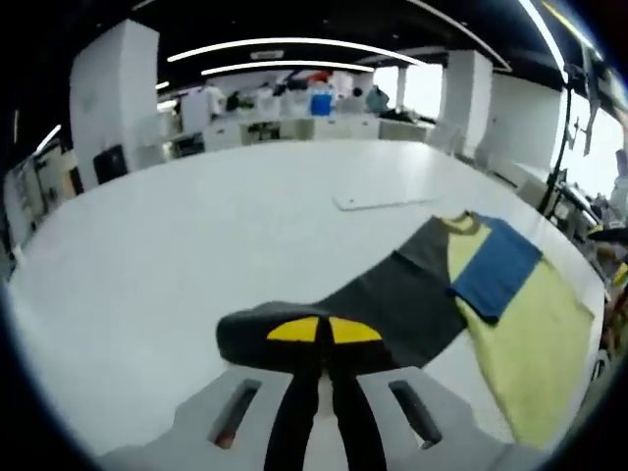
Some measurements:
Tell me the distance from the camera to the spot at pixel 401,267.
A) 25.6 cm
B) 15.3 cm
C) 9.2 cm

A

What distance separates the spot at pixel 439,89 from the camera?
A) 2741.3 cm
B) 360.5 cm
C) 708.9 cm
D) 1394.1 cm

B

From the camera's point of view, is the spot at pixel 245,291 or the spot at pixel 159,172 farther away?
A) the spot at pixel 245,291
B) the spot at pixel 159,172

B

